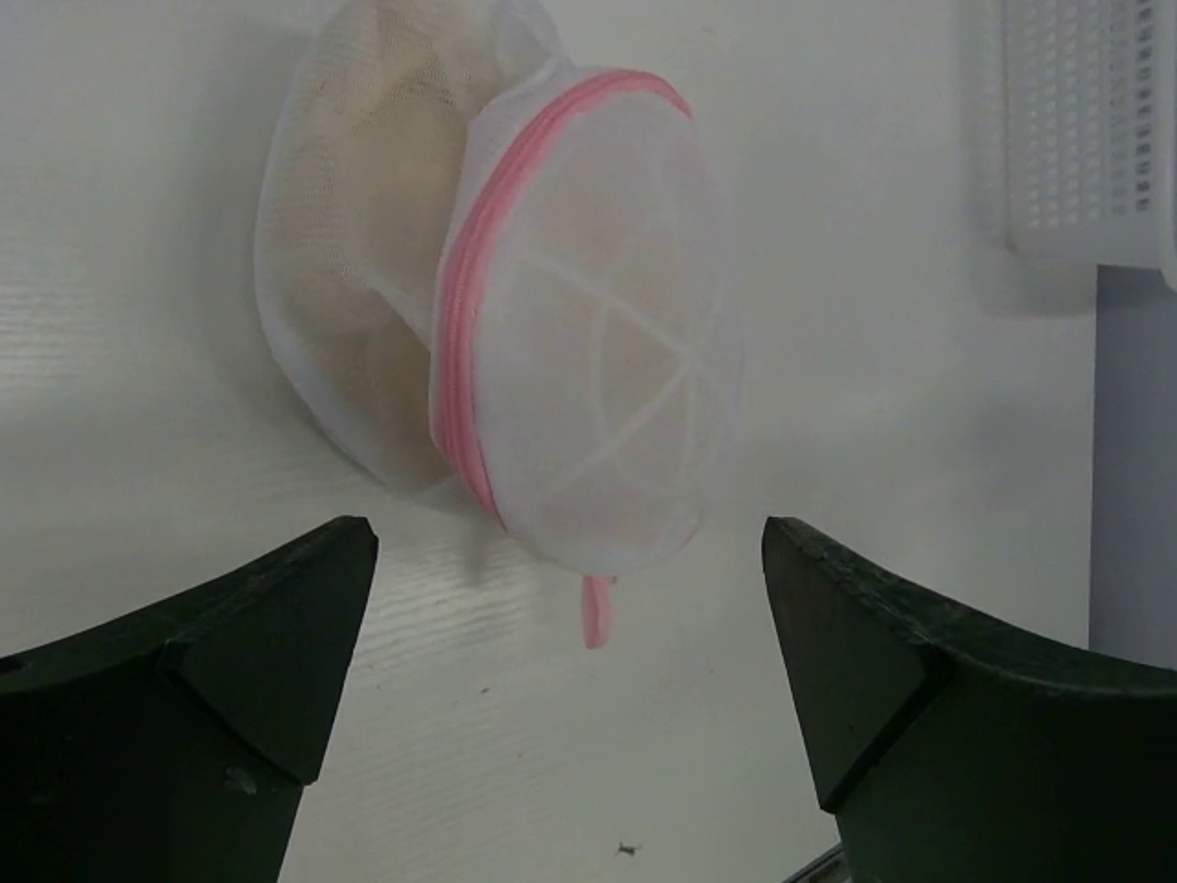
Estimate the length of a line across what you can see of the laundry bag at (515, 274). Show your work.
Actual size ~ 17.1 cm
Edge pixels: (290, 95), (728, 443)
Size in pixels = sqrt((728 - 290)**2 + (443 - 95)**2) = 559 px
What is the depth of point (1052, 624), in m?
0.601
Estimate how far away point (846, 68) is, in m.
0.393
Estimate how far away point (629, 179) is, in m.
0.201
